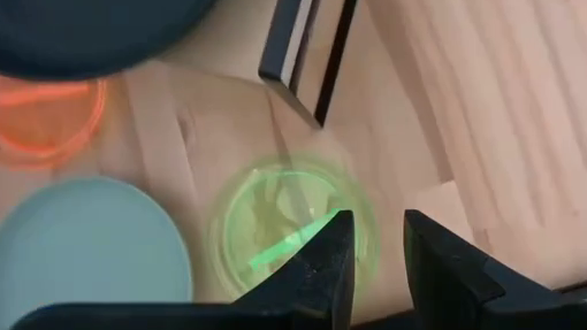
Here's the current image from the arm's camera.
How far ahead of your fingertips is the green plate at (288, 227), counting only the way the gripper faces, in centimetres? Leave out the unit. 20.6
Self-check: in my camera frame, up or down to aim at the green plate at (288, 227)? down
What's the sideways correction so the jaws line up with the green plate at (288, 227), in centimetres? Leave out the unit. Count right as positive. -6.5
